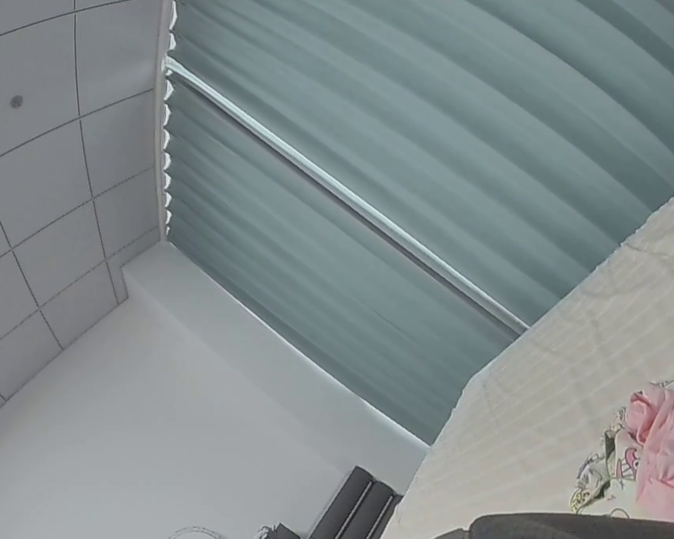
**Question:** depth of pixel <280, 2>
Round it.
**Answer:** 1.8 m

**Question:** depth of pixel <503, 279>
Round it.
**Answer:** 1.8 m

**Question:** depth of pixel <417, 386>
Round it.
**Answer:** 2.7 m

